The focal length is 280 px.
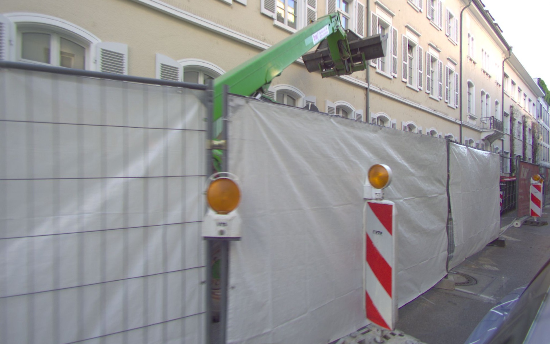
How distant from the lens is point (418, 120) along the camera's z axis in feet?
47.9

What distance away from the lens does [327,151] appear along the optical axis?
216cm

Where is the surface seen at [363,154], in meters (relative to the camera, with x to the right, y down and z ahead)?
(0.84, -0.12, 2.59)

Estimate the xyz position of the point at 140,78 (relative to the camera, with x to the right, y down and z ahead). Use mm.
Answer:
(-694, -462, 1510)

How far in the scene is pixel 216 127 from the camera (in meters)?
1.73

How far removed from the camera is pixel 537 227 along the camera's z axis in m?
8.19

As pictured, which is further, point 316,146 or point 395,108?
point 395,108

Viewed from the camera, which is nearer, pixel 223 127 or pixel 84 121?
pixel 84 121

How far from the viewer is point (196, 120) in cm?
162

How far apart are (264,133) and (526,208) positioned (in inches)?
483

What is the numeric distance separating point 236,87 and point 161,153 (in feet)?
1.90

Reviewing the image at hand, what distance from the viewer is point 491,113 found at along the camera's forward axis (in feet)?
79.4

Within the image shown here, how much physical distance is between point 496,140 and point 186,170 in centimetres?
3065

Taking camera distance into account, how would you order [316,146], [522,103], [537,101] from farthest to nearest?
[537,101]
[522,103]
[316,146]

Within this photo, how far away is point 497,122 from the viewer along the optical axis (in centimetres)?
2194

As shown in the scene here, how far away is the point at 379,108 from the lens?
39.8ft

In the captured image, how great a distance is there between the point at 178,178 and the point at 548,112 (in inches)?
2656

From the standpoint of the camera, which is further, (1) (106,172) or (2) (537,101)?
(2) (537,101)

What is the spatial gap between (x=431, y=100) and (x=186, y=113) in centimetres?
1716

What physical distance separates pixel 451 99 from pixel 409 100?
690 cm

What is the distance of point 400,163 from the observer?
2952mm

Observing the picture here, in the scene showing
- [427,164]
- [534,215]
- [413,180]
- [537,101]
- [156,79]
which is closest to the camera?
[156,79]

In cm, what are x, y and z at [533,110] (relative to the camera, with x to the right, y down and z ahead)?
(3658, -784, 3962)
